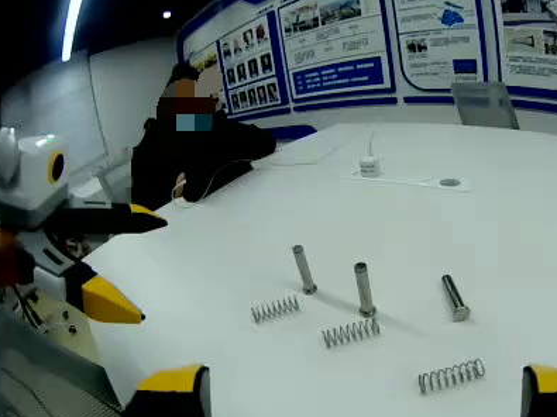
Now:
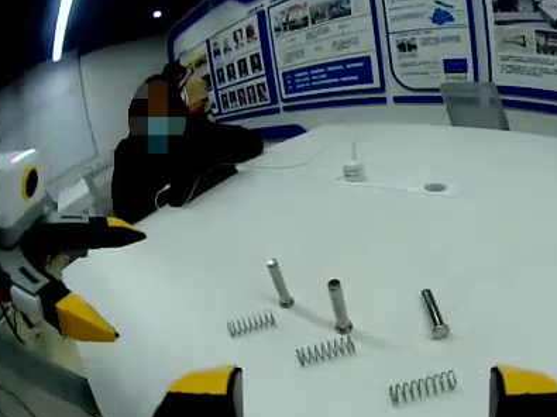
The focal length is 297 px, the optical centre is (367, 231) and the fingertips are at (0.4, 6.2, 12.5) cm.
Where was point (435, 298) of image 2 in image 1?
[455, 283]
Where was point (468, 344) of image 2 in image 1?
[490, 328]
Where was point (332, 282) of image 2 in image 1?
[358, 265]
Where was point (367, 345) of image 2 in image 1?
[391, 327]
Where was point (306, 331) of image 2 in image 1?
[331, 315]
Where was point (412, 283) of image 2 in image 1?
[432, 270]
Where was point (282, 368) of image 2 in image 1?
[307, 350]
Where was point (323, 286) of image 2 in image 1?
[351, 268]
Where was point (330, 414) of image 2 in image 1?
[357, 396]
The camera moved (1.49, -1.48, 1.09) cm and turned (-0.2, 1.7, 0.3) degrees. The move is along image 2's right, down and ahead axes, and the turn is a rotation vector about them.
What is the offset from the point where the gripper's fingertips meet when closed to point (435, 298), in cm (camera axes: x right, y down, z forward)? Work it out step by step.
Same point in image 1: (455, 283)
Lens distortion: small
Corrected for the turn = (455, 283) rotated by (0.2, -1.7, -0.3) degrees = (446, 281)
Disparity in y = 281 - 298 = -17 px
Pixels from centre = 281 - 231 = 50 px
Depth = (focal length × move down - pixels from centre × move ahead) / disparity = (297 × (-1.48) - 50 × 1.09) / (-17) = (-439.56 - 54.5) / (-17) = -494.06 / (-17) = 29.1 cm
Right of the camera ≈ 6.9 cm
Down from the camera ≈ 6.8 cm
Offset = (right, down, depth) - fingertips = (6.9, 6.8, 29.1) - (0.4, 6.2, 12.5) = (6.5, 0.6, 16.6) cm
Between the fingers? no
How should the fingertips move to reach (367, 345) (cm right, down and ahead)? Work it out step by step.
Same point in image 1: (391, 327)
Lens distortion: too large to triangulate
Depth ≈ 25.6 cm
Right of the camera ≈ 0.0 cm
Down from the camera ≈ 10.4 cm
Offset = (right, down, depth) - fingertips = (0.0, 10.4, 25.6) - (0.4, 6.2, 12.5) = (-0.4, 4.2, 13.1) cm
Between the fingers? no
